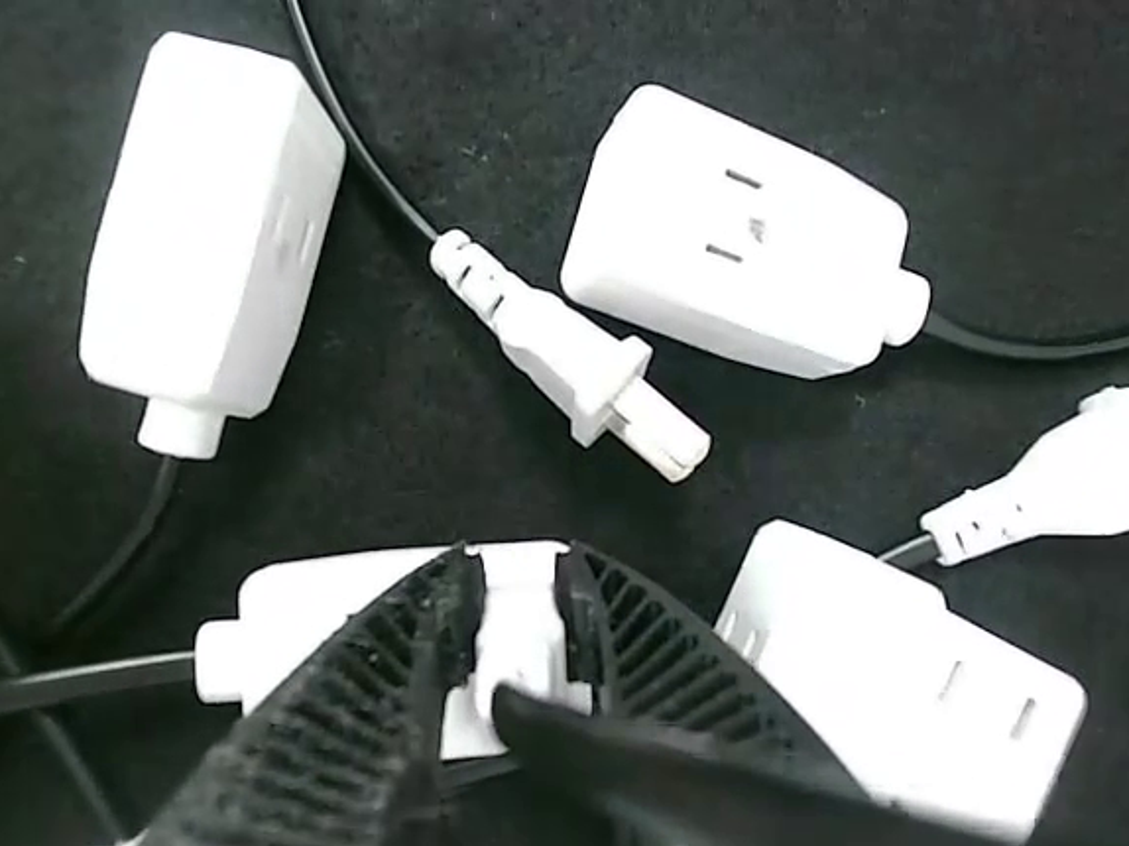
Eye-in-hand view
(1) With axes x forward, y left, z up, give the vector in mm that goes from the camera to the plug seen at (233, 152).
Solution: (119, 46, 41)
